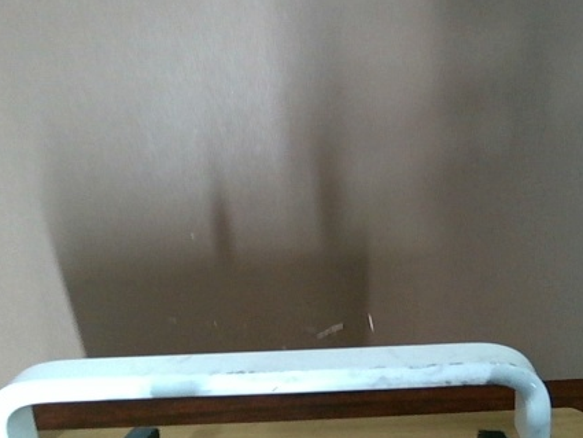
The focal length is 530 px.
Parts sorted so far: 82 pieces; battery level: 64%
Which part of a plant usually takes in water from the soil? The roots
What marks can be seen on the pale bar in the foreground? It has dark scuffs and worn patches along it.
The handle @ (266, 375) vs the spot at pixel (2, 100): is the first one nearer the camera? Yes or no? Yes.
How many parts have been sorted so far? So far, 82 pieces have been sorted.
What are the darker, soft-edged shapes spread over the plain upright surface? Shadows
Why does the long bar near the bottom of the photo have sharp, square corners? It doesn't; its corners are rounded.
